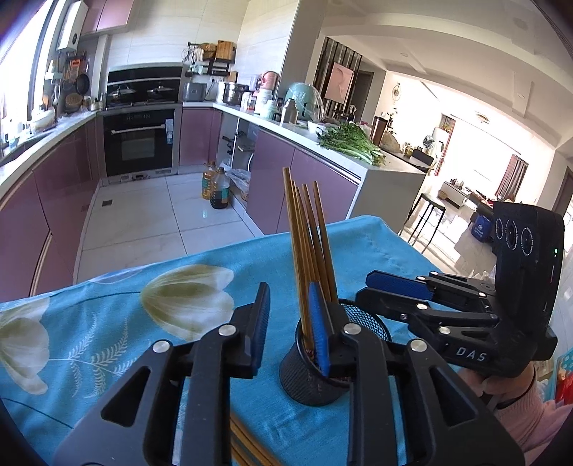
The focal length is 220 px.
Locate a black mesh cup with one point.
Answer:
[308, 380]

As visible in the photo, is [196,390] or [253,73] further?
[253,73]

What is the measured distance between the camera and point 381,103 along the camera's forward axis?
3824 millimetres

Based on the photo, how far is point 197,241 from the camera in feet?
4.75

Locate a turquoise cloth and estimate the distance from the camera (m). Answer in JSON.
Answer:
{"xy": [118, 323], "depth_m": 0.191}

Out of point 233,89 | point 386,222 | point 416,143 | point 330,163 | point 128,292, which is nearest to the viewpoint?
point 128,292

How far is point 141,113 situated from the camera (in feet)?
5.05

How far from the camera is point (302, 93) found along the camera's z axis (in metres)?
1.45

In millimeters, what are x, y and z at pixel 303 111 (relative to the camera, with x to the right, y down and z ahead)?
(110, -927, 1527)

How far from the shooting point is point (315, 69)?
280.8 centimetres

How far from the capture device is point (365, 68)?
3319mm

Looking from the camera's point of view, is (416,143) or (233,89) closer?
(233,89)

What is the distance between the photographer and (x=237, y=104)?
1800 millimetres

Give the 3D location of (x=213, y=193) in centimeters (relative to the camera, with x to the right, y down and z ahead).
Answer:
(-63.6, -32.1, 177.4)

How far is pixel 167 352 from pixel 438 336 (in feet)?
0.44

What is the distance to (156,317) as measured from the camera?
0.740 feet

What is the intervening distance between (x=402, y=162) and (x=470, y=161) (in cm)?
519.0

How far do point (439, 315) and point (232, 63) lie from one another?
3.04 meters

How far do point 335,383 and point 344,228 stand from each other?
0.38m
